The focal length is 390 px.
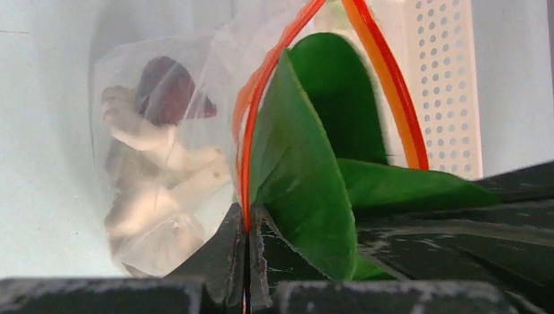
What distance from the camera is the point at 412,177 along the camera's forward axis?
0.13 m

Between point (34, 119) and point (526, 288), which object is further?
point (34, 119)

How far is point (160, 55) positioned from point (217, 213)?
0.512 ft

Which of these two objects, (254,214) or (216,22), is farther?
(216,22)

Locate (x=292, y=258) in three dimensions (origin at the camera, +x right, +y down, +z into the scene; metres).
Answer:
(0.004, 0.024, 0.092)

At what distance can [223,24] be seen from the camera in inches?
15.09

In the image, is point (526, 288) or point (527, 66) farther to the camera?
point (527, 66)

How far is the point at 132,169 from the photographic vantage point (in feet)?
1.09

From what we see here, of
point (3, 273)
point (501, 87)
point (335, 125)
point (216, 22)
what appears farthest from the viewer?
point (501, 87)

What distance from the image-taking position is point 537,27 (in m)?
0.62

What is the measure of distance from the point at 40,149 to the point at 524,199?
1.075 feet

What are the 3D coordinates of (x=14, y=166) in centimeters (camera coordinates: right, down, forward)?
(-21.1, 0.8, 29.6)

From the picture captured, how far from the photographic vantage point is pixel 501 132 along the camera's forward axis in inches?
22.31

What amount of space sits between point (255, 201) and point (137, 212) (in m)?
0.23

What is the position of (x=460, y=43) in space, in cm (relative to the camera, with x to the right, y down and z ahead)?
(19.5, -12.1, 42.7)

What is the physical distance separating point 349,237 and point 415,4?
434 mm

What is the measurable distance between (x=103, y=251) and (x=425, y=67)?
0.40 m

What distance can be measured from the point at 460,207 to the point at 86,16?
331 mm

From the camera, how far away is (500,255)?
0.11 metres

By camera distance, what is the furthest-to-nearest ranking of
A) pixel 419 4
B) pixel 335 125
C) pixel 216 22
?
pixel 419 4 → pixel 216 22 → pixel 335 125

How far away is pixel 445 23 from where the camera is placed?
1.446 feet

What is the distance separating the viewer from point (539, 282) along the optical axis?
112mm

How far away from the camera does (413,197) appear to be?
12.6 cm
